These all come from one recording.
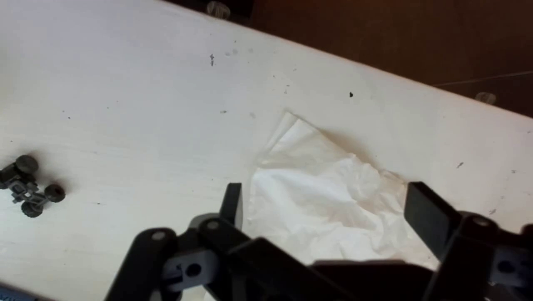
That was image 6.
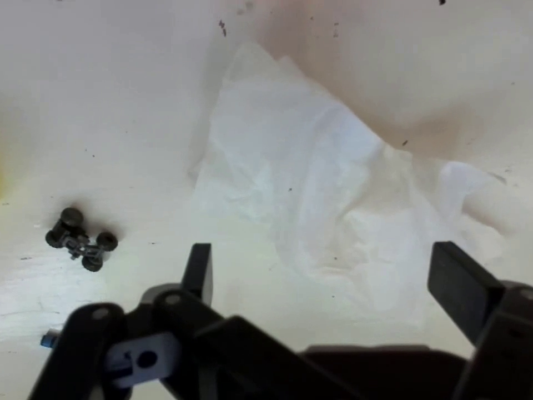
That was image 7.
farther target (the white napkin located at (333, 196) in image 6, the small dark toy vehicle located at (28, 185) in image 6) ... the white napkin
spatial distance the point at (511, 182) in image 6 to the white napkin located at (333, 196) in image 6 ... 19 cm
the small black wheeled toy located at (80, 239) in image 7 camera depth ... 25 cm
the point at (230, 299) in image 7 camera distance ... 28 cm
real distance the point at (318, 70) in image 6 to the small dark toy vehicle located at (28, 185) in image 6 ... 22 cm
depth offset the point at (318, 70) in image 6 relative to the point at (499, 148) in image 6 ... -6 cm
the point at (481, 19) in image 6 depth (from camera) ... 130 cm
